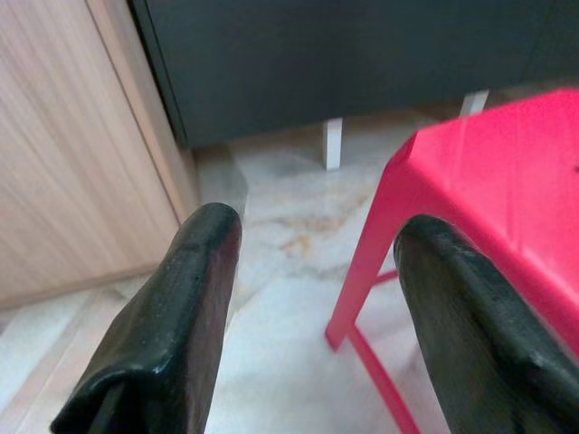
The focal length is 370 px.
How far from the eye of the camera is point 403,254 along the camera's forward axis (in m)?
0.098

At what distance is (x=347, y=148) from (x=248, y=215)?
371mm

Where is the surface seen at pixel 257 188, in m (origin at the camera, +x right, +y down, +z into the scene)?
(-0.095, -0.071, 0.979)

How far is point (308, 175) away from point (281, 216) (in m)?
0.162

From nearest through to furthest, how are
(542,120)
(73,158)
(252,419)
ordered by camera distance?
1. (542,120)
2. (73,158)
3. (252,419)

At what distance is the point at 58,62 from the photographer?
16.68 inches

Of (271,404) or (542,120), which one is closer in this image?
(542,120)

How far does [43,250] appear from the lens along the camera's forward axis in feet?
2.008

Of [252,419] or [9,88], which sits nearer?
[9,88]

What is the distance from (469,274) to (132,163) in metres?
0.551

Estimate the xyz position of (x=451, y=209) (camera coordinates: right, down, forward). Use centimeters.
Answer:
(12.9, -0.5, 30.0)

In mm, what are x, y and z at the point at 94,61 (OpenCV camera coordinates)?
(-235, -181, 434)

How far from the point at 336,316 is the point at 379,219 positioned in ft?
0.881

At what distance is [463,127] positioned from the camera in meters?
0.363

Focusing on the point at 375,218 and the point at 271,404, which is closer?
the point at 375,218

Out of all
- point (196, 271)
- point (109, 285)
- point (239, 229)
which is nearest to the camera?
point (196, 271)

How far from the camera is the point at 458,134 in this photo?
0.357m

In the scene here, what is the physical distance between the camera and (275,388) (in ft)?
2.070

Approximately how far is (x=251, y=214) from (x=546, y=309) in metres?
0.732

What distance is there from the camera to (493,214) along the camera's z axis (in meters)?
0.281

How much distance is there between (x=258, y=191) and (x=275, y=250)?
0.657 feet

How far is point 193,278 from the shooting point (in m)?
0.067

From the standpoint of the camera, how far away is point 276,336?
27.37 inches
